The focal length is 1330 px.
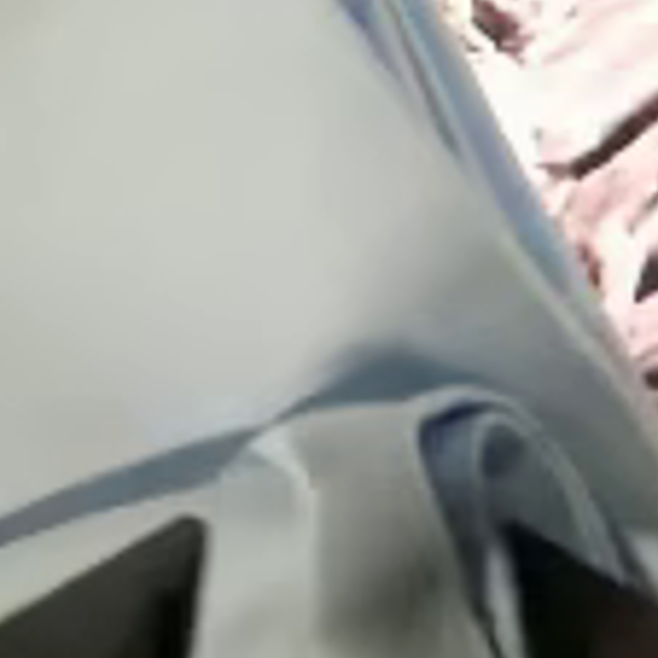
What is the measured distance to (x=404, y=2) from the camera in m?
0.167

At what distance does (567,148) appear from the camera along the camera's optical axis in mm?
174

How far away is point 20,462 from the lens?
0.217m

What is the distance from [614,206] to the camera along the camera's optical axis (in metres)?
0.175

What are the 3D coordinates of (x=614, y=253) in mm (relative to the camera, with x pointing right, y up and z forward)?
(38, 10, 178)

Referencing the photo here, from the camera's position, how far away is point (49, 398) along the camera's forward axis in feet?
0.683

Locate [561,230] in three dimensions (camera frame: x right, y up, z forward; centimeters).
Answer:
(3.1, 1.3, 17.9)

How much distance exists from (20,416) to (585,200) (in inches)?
3.76

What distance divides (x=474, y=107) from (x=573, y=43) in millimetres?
15

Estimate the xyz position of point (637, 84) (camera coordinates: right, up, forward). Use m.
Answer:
(0.038, 0.030, 0.166)

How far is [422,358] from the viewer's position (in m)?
0.178

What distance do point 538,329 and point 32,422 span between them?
85mm

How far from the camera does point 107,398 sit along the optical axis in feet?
0.666

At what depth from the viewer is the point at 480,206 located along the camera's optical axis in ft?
0.557

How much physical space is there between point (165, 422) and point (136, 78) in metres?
0.051

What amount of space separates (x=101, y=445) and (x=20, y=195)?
1.61 inches

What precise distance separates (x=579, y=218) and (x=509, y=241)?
1.3cm

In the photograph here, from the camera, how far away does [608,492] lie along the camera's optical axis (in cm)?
17.8
